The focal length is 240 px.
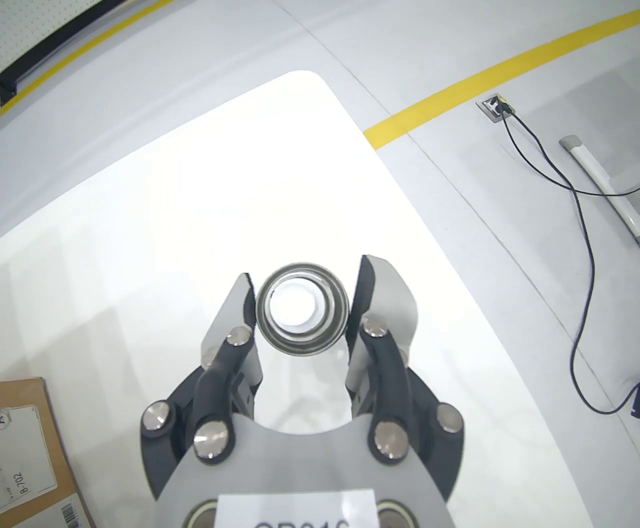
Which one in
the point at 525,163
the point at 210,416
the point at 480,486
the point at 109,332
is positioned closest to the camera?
the point at 210,416

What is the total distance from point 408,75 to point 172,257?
1217 mm

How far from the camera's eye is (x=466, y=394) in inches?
6.92

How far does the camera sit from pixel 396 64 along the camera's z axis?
0.999m

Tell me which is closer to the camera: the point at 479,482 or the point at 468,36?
the point at 479,482

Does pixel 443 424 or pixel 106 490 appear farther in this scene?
pixel 106 490

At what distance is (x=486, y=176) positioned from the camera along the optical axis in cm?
80.9

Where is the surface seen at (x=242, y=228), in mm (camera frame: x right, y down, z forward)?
(-67, -31, 224)

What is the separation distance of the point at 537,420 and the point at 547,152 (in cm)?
108.9

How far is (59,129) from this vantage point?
1139mm

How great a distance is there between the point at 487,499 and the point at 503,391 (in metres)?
0.077

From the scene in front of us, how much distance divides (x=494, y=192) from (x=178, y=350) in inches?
38.87

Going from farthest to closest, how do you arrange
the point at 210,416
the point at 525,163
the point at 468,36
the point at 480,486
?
the point at 468,36
the point at 525,163
the point at 480,486
the point at 210,416

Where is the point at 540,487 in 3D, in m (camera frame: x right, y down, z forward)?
(0.166, 0.163, 0.156)

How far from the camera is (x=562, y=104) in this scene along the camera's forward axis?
86.1 cm

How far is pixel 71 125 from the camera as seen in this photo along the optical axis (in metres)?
1.134

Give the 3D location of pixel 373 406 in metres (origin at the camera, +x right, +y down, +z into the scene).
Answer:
(0.016, 0.040, 0.068)

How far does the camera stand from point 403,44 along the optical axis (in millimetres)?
1025

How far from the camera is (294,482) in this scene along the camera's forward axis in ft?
0.166

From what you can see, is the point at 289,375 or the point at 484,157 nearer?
the point at 289,375

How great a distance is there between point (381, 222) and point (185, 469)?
20.0cm

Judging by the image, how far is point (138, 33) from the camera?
1.242m

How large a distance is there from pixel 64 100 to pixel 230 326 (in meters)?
1.971
